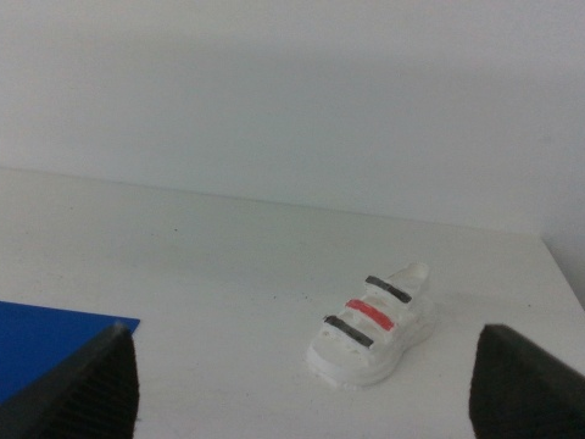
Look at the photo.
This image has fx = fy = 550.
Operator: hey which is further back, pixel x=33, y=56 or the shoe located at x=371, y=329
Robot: pixel x=33, y=56
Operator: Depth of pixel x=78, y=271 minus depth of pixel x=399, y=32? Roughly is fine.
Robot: -0.10m
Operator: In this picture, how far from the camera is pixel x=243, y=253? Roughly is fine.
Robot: 0.54m
